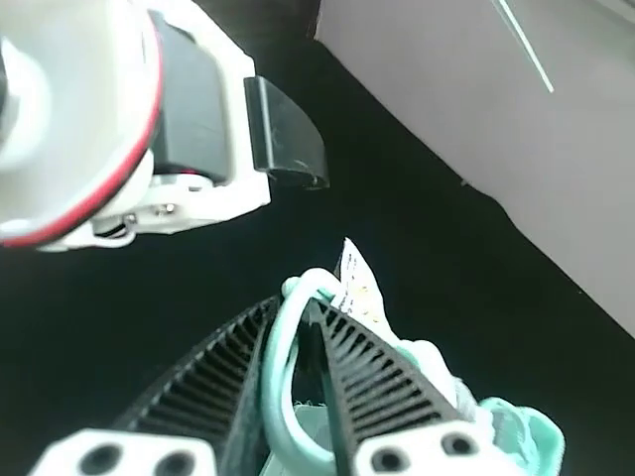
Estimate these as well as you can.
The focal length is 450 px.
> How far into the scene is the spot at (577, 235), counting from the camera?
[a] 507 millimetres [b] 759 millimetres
[a] 507 millimetres
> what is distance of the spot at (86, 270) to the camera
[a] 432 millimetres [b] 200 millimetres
[a] 432 millimetres
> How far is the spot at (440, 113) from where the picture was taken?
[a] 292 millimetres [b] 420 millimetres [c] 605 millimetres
[c] 605 millimetres
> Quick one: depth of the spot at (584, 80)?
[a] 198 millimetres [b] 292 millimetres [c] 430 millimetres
[c] 430 millimetres
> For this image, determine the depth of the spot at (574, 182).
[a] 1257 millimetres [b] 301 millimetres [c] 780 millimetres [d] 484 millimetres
[d] 484 millimetres
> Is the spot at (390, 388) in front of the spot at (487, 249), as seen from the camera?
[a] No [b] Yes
[b] Yes
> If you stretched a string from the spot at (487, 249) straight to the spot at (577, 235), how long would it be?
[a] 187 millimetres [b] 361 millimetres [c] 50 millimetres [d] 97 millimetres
[d] 97 millimetres
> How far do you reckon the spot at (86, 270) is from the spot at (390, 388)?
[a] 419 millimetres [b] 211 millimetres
[a] 419 millimetres
